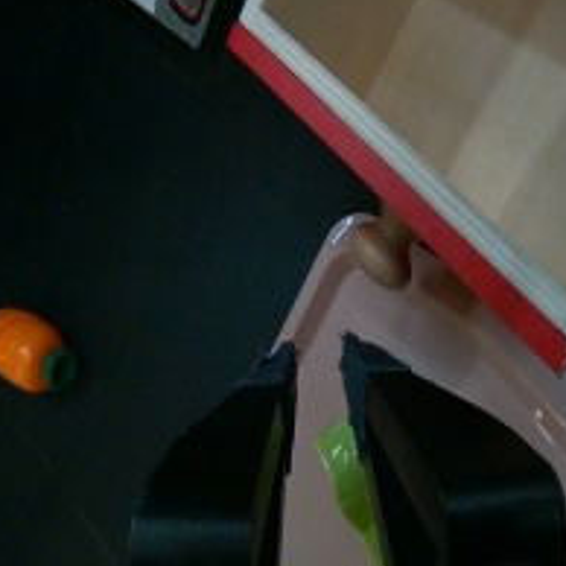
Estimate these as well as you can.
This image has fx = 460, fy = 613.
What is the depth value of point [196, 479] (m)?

0.076 meters

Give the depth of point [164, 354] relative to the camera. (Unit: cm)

28.7 centimeters

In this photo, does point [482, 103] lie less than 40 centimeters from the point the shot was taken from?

yes

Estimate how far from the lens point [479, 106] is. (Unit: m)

0.191 meters

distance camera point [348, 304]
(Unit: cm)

22.6 centimeters

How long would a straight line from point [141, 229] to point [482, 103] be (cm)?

21.1 centimeters

